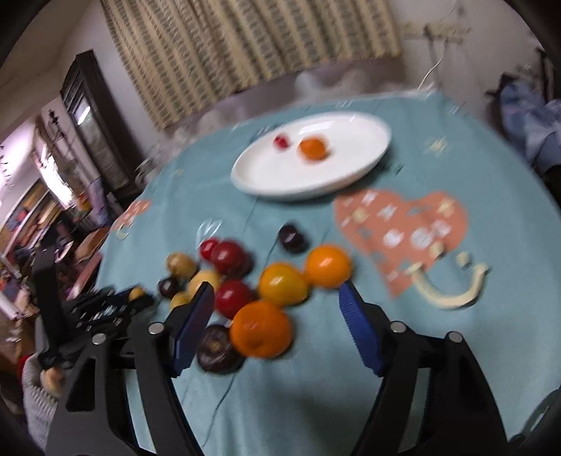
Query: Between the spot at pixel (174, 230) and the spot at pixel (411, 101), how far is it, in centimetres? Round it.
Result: 58 centimeters
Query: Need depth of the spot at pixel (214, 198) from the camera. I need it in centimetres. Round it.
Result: 37 centimeters
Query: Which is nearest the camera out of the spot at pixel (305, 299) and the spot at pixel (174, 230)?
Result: the spot at pixel (305, 299)
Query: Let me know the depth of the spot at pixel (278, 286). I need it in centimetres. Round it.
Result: 17 centimeters
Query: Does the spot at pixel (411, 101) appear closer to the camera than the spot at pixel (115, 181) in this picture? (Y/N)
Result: Y
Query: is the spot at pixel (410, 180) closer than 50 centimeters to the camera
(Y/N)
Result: Y
